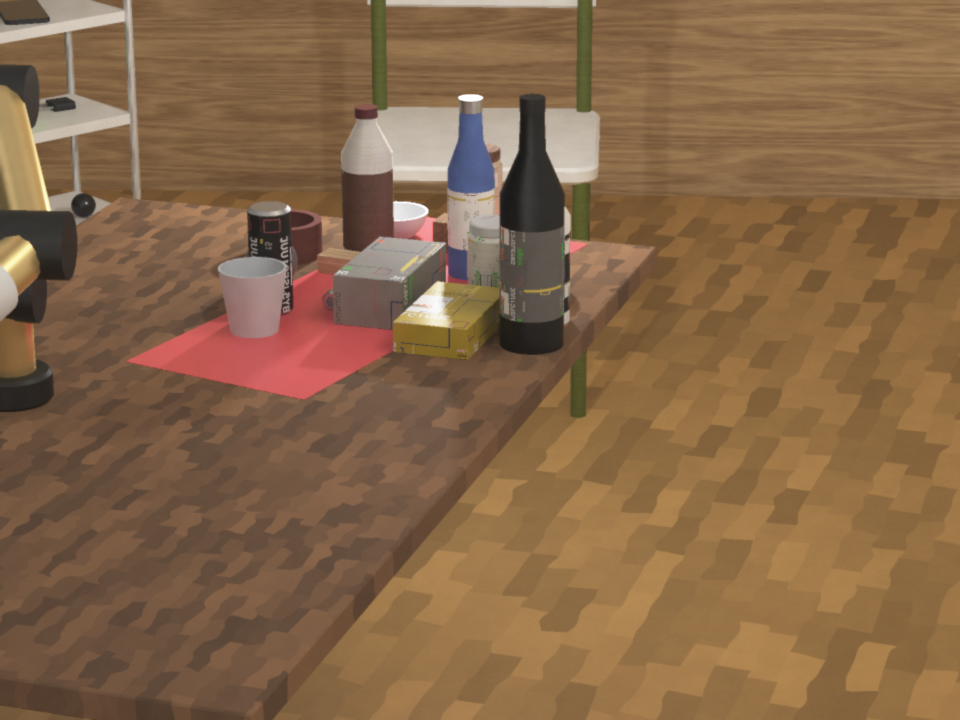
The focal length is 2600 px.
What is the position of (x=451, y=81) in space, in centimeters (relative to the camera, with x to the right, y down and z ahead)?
(-6.4, -62.9, 587.8)

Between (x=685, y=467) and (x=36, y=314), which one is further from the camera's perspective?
(x=685, y=467)

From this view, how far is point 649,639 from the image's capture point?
3789 mm

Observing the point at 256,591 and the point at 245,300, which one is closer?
the point at 256,591

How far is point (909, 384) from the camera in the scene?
4.78 m

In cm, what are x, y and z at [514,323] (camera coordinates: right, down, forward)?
(4.0, -4.3, 304.8)

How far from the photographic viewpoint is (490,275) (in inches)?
126.41

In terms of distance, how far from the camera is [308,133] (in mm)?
5936

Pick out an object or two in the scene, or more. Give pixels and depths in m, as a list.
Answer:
- box [386,281]: 3.117 m

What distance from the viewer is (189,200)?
5921 millimetres

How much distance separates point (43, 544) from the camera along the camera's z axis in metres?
2.54

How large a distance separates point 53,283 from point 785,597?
1.26 metres

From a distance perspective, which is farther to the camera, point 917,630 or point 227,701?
point 917,630

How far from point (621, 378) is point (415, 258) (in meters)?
1.66

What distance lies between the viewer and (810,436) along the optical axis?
4.54 meters

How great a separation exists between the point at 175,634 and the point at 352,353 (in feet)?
2.49

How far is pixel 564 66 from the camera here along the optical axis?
585.2cm

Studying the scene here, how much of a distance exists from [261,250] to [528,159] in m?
0.37
